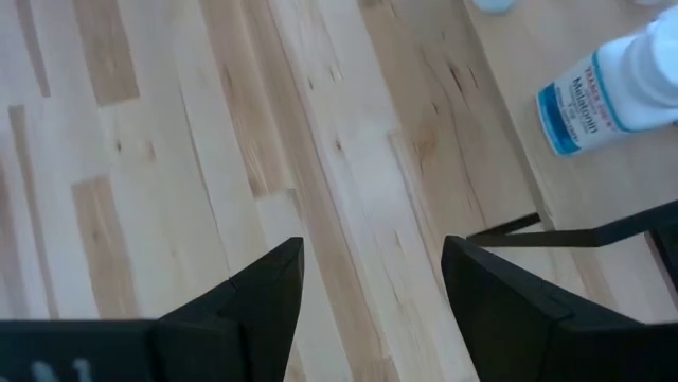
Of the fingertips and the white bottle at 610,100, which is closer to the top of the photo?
The white bottle at 610,100
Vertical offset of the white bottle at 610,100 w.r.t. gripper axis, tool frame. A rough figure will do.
Up: 39 millimeters
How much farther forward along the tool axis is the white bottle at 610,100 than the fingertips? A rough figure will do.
Approx. 87 millimeters
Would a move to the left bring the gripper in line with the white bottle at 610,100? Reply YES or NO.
NO
